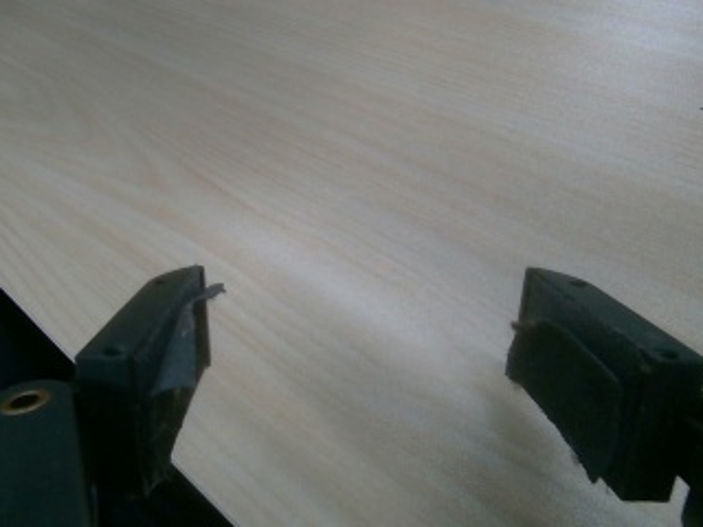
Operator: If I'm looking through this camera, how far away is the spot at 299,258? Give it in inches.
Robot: 5.9 inches
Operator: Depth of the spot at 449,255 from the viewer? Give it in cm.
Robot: 14.4 centimetres
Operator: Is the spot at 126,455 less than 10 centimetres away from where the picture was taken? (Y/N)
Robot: Y
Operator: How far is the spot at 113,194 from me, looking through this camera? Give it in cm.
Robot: 17.5 centimetres
